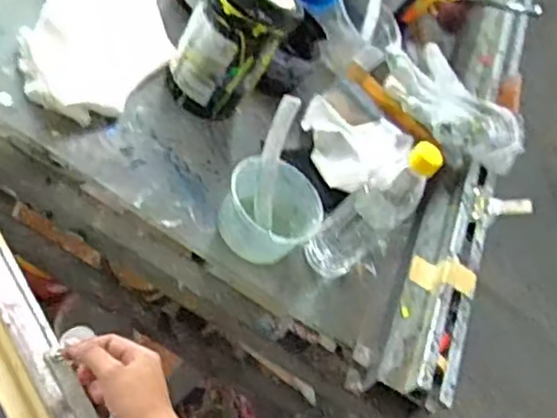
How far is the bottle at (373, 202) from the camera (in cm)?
78.8
